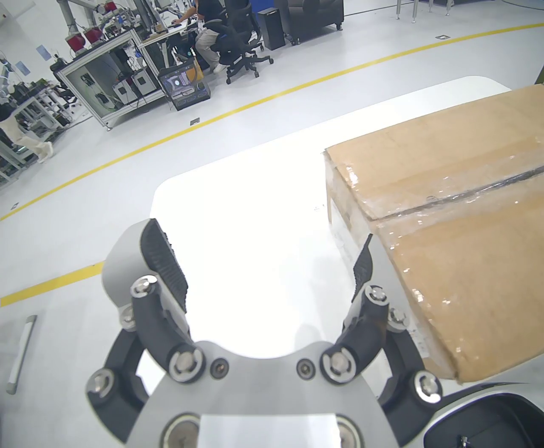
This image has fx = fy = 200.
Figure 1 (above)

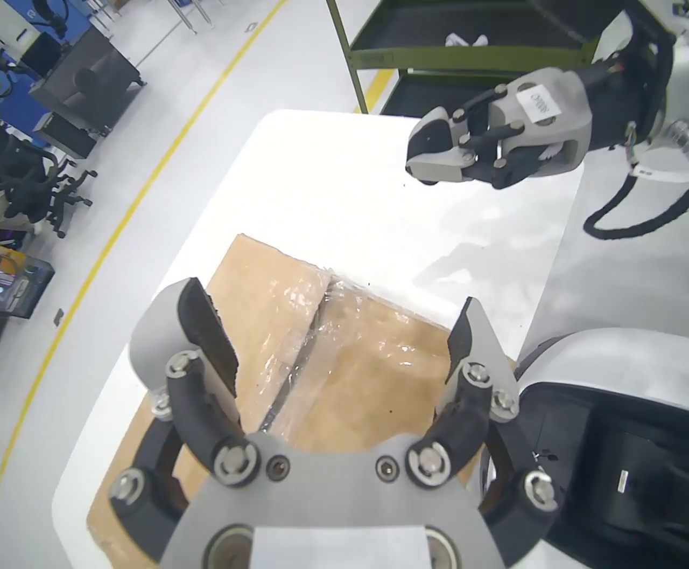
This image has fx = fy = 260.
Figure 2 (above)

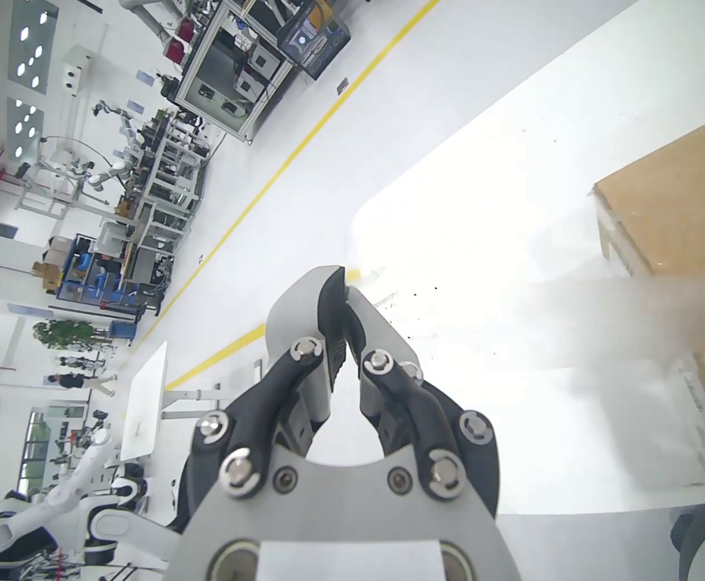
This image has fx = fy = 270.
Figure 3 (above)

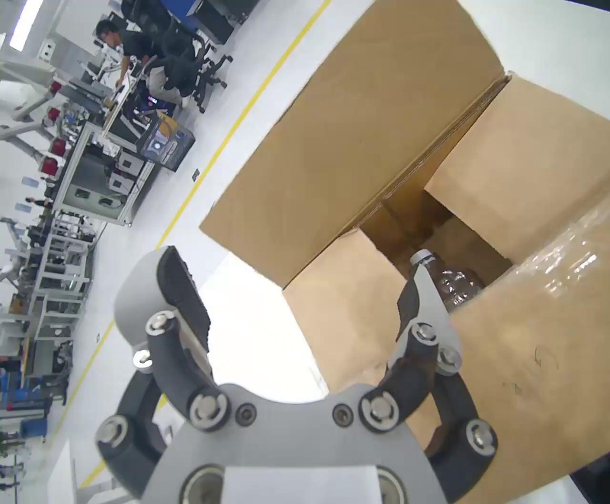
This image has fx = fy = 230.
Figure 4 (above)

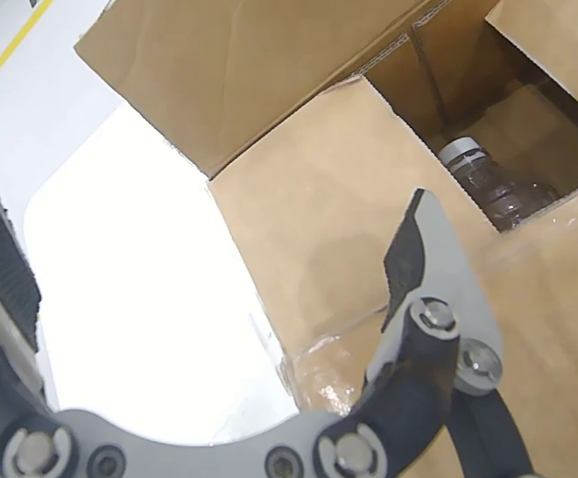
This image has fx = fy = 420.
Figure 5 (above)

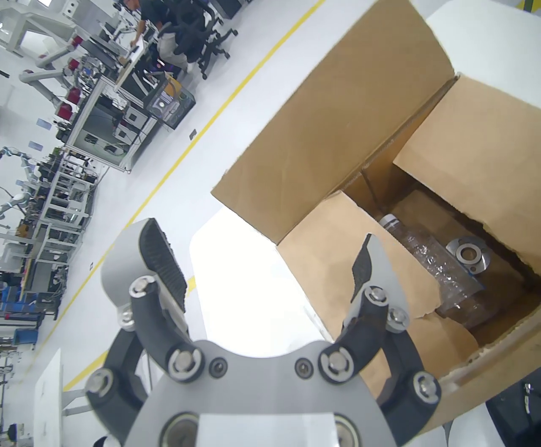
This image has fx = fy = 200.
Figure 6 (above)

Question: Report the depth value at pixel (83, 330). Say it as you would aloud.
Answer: Nine feet

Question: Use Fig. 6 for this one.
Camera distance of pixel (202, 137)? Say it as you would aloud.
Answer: Seven feet

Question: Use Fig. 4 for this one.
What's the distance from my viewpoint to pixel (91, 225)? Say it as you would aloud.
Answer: Fifteen feet

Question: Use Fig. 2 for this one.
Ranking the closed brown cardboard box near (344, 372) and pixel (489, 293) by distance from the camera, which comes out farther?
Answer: Pixel (489, 293)

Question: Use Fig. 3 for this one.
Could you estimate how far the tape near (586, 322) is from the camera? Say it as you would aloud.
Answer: One foot

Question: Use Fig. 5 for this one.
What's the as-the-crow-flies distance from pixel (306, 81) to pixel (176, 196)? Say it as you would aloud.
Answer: One foot

